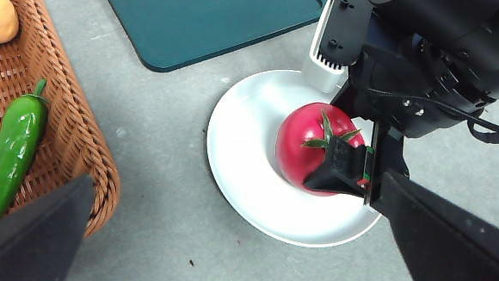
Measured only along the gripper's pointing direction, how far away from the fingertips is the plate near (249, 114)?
~10.5 inches
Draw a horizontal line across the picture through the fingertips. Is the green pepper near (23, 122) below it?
no
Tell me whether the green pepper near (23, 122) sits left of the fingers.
yes
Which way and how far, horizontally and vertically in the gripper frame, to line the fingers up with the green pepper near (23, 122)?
6.9 inches left, then 2.6 inches down
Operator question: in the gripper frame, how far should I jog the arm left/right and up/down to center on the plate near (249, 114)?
0.3 inches right, then 3.8 inches down
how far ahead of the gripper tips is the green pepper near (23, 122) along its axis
~7.2 inches
